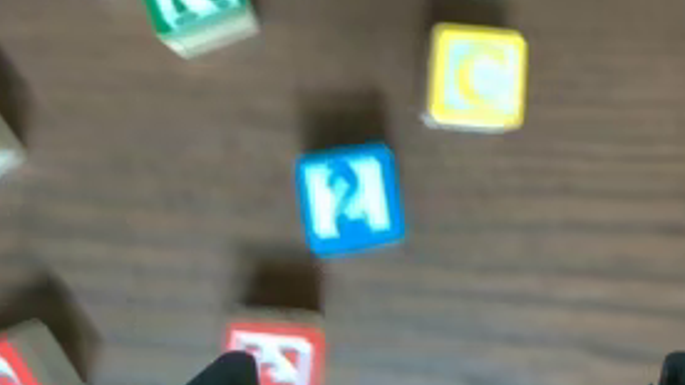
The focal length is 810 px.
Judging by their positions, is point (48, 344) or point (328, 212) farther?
point (48, 344)

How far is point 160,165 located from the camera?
285 mm

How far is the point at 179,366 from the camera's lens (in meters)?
0.286

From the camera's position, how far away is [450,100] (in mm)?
255

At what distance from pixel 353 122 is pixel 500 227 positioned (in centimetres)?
6.4

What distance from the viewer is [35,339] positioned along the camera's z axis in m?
0.270

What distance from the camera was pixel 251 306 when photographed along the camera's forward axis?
28.5cm

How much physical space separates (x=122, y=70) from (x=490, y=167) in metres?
0.131

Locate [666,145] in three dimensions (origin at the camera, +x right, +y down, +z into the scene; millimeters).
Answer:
(120, -17, 286)

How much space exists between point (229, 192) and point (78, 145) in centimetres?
5.3

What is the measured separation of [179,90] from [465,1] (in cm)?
10.5

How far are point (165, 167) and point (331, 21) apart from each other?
7.6 cm

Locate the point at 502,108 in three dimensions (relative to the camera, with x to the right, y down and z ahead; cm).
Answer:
(5.2, -2.7, 25.5)

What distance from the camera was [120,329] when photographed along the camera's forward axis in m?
0.285

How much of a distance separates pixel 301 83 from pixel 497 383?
0.413 ft

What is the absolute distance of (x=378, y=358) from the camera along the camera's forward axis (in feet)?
0.938

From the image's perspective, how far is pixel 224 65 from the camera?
0.935 ft

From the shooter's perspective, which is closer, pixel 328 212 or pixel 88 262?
pixel 328 212

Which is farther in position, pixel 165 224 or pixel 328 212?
pixel 165 224

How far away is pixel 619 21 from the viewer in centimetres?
28.5

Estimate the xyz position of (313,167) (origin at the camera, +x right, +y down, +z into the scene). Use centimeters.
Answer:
(-0.8, -0.8, 25.5)
